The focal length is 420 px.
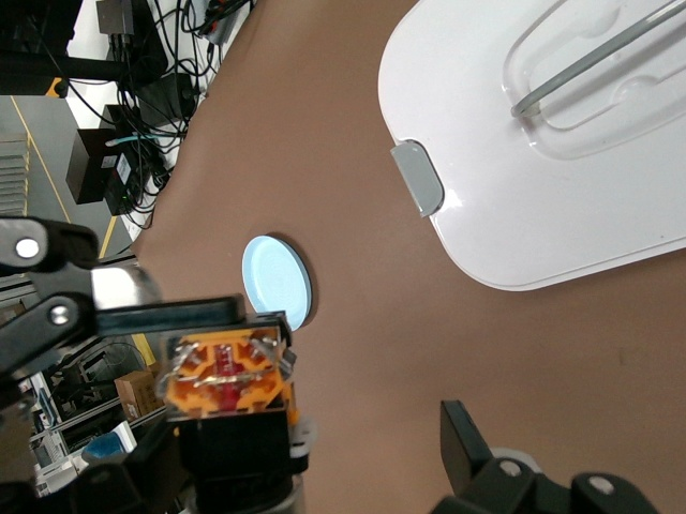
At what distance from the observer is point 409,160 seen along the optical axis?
346mm

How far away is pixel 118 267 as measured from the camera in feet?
0.43

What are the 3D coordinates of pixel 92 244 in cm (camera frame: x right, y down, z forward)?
(-8.5, -0.5, 13.9)

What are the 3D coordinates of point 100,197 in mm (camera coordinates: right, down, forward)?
(-665, -166, 1116)

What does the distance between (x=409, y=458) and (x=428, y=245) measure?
36.0 centimetres

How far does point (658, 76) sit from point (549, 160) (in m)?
0.07

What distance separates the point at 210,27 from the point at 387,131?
0.38 meters

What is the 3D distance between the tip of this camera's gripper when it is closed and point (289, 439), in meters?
0.04

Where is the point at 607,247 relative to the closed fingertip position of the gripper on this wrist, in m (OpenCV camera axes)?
(0.181, -0.067, 0.104)

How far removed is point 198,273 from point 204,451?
0.91 metres

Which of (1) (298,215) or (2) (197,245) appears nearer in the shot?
(1) (298,215)

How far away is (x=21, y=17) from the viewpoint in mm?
742

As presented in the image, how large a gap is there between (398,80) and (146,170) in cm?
83.6

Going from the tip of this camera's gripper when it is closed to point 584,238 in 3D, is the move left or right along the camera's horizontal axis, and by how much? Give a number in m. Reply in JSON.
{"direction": "right", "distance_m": 0.171}

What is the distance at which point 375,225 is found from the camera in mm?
587

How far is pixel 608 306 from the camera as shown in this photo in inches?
16.37

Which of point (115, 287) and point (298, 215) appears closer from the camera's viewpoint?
point (115, 287)

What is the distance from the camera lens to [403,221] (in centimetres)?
55.4

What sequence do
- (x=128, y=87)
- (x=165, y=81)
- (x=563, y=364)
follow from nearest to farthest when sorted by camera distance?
(x=563, y=364) → (x=165, y=81) → (x=128, y=87)

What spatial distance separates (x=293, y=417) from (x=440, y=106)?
0.27 m

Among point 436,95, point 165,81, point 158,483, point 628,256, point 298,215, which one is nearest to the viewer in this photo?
point 158,483

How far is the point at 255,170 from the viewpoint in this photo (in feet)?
2.42

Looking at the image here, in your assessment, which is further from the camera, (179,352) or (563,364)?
(563,364)

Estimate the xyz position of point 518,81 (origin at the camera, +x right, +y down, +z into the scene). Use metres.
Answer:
(0.118, -0.121, 0.281)

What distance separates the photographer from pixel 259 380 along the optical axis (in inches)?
5.09

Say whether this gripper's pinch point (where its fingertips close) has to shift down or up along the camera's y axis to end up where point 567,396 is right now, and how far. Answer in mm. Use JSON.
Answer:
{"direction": "down", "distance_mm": 97}

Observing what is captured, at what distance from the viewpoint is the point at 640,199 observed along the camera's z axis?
0.822 ft
